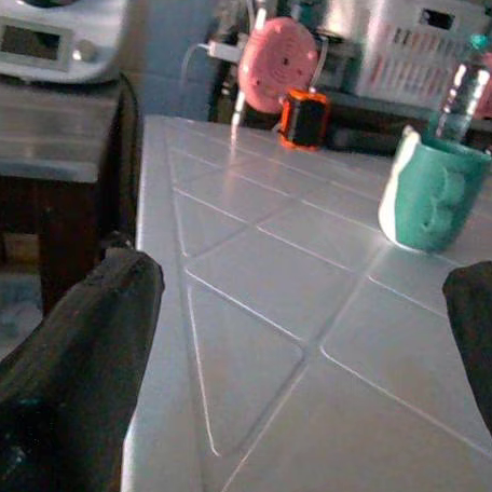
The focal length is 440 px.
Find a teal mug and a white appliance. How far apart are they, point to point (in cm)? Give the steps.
Teal mug: at (437, 176), depth ~ 36.2 cm
White appliance: at (64, 41), depth ~ 74.2 cm
Gap in the image plane ~ 56.0 cm
Depth gap = 74.2 - 36.2 = 38.0 cm
Total distance = sqrt(gap in the image plane**2 + depth gap**2) = sqrt(56.0**2 + 38.0**2) = 67.7 cm
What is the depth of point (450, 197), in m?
0.37
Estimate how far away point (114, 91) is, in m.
0.84
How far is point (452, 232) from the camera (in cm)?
38.8
